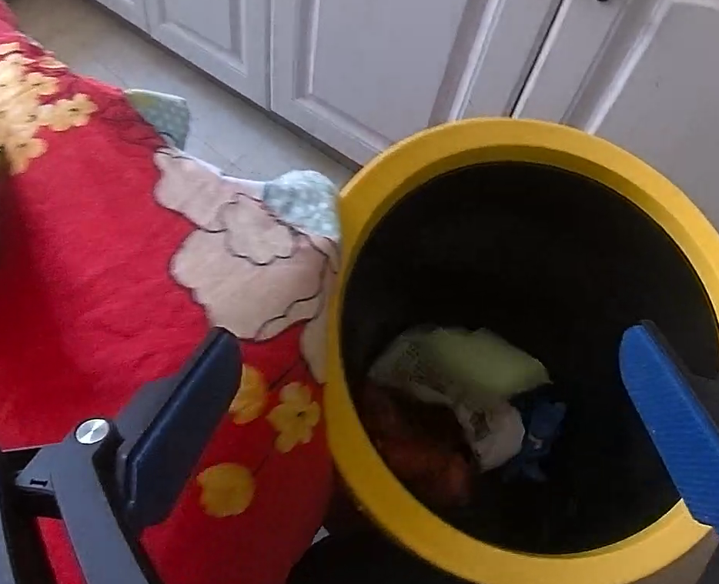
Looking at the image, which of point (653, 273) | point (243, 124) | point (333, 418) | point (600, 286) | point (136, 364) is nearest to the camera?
point (136, 364)

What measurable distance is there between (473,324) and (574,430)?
0.454ft

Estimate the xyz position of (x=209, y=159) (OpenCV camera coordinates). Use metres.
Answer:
(-0.295, -0.244, 0.861)

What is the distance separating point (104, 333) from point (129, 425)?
0.063 meters

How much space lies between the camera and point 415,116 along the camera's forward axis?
0.611 m

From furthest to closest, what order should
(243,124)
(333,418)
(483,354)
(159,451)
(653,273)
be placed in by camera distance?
(243,124) → (483,354) → (653,273) → (333,418) → (159,451)

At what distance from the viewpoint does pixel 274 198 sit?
7.64 inches

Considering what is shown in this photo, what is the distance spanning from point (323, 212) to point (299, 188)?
1.6cm

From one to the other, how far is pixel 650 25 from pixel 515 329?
31.7 centimetres

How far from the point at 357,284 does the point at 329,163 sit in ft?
2.104

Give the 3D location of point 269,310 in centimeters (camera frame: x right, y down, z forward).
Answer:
(-3.0, 0.7, 15.5)

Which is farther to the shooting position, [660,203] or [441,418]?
[441,418]

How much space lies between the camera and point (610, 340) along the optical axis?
1.130ft

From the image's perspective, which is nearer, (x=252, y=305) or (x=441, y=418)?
(x=252, y=305)

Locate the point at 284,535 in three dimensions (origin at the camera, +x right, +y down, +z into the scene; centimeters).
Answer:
(-2.8, 8.7, 15.0)

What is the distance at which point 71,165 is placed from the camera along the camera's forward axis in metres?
0.154

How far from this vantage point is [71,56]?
37.27 inches

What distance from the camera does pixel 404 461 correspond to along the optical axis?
0.372 m

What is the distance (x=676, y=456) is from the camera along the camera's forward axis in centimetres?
7.7

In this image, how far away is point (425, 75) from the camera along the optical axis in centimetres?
54.4

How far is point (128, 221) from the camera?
0.152m

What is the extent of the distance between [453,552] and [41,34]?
1477 mm

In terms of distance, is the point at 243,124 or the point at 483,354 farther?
the point at 243,124
